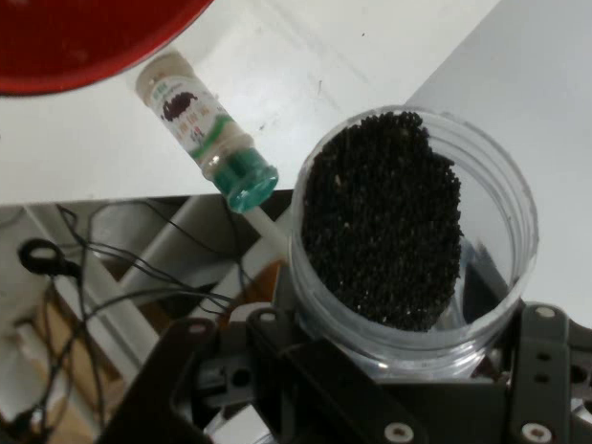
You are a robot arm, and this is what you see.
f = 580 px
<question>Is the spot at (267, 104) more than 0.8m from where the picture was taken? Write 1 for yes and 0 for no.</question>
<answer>0</answer>
